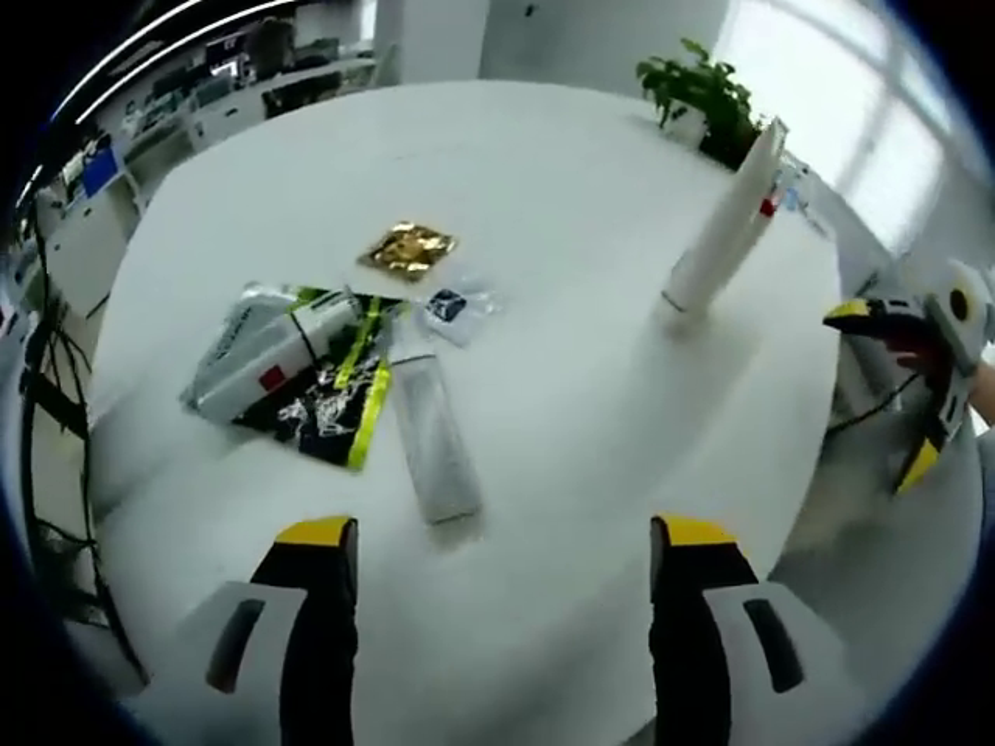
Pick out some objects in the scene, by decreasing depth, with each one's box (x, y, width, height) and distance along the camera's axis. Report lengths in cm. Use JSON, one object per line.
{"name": "gold foil packet", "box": [359, 222, 98, 61], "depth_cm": 25.1}
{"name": "small clear plastic bag", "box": [418, 272, 83, 75], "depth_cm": 22.6}
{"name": "black and yellow packet", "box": [182, 284, 221, 187], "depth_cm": 17.5}
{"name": "white tube", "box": [194, 294, 164, 129], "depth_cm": 16.1}
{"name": "white squeeze tube", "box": [662, 118, 125, 197], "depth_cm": 15.6}

